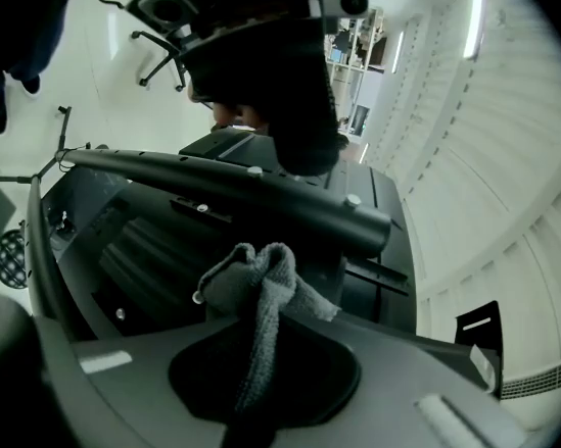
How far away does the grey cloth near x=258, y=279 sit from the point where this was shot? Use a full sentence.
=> Looking through the camera, the grey cloth near x=258, y=279 is about 0.100 m away.
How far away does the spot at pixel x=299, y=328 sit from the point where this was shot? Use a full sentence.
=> Looking through the camera, the spot at pixel x=299, y=328 is about 0.071 m away.
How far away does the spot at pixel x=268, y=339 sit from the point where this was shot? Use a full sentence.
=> Looking through the camera, the spot at pixel x=268, y=339 is about 0.079 m away.
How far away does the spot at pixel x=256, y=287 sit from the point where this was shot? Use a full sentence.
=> Looking through the camera, the spot at pixel x=256, y=287 is about 0.099 m away.
